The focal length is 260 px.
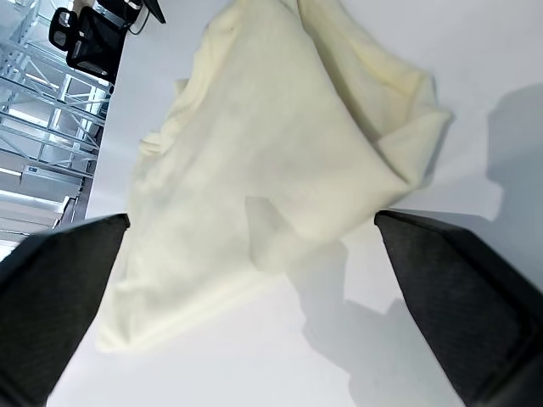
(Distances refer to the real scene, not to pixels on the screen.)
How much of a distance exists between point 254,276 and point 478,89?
0.12m

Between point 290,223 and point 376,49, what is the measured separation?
88 mm

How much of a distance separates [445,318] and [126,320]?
25.7 centimetres

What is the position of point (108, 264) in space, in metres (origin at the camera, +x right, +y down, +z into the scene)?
(-0.056, 0.017, 0.088)

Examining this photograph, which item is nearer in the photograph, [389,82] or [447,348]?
[447,348]

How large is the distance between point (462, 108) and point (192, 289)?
6.84 inches

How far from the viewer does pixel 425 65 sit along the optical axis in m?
0.10

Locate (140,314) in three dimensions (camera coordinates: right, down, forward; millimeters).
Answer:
(-112, 86, 222)

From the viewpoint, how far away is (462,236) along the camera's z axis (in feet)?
0.20

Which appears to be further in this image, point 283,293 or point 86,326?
point 283,293

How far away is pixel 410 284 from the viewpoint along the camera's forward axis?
0.08 m

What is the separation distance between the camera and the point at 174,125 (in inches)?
11.00

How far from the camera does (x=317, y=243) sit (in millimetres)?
117

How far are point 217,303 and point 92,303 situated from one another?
0.09 metres

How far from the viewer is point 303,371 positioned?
0.363 ft

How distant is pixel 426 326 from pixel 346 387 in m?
0.05

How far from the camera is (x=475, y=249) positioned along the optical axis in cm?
5.7

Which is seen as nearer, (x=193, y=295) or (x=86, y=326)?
(x=86, y=326)

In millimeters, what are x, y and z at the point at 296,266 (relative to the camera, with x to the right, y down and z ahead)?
(13, 25, 124)

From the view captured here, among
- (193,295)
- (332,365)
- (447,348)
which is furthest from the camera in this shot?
(193,295)

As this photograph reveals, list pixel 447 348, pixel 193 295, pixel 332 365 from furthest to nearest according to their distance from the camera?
pixel 193 295, pixel 332 365, pixel 447 348

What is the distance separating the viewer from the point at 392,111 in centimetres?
10.3

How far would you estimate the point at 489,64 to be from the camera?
86 millimetres
